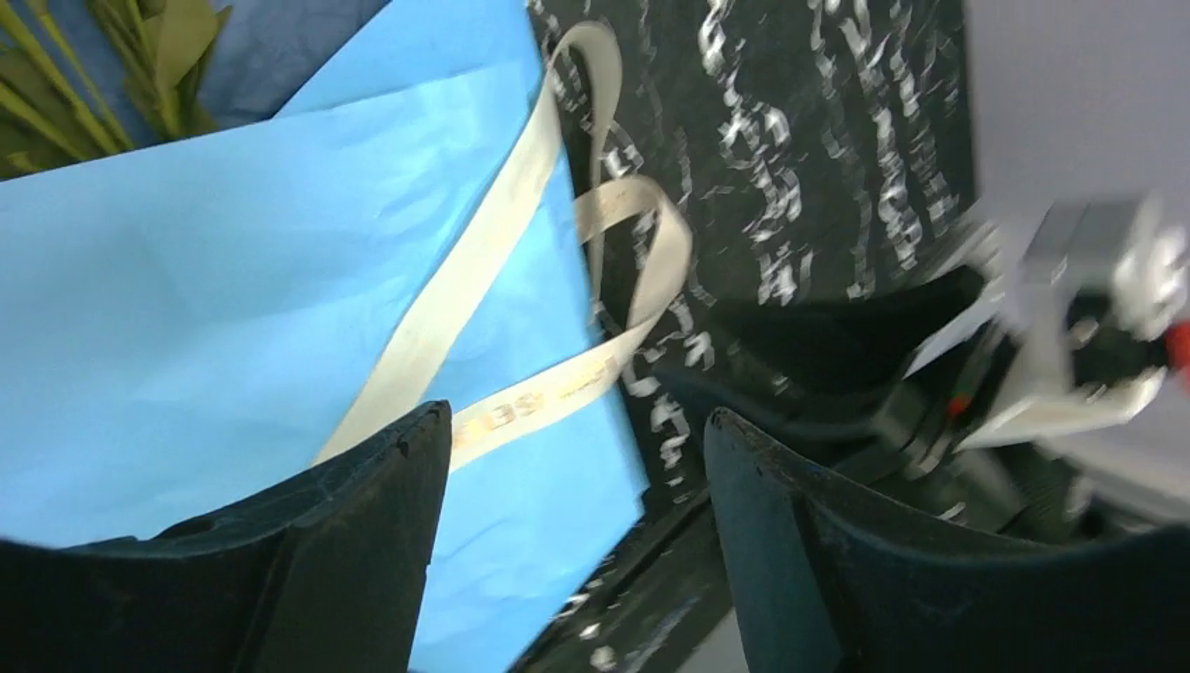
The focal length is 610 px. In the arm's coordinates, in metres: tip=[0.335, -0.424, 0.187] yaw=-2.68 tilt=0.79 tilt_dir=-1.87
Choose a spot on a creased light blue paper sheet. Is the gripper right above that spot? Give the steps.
Creased light blue paper sheet: pixel (212, 281)
Spot straight below the gripper: (409, 307)
Offset right in the picture ≈ -0.065 m
Offset up in the picture ≈ 0.020 m
Picture right, in the arm's axes = (cos(yaw), sin(yaw)) = (cos(-2.68), sin(-2.68)) = (-0.895, -0.445)
Picture up, in the arm's axes = (-sin(yaw), cos(yaw)) = (0.445, -0.895)
Move = offset right × picture right + offset up × picture up = -0.065 × (-0.895, -0.445) + 0.020 × (0.445, -0.895) = (0.067, 0.011) m
Target = tip + move = (0.335, -0.424) + (0.067, 0.011) = (0.402, -0.413) m
Length of the move = √(0.067² + 0.011²) = 0.068 m
Lined up (within 0.02 m)? 0.068 ≥ 0.02, so no
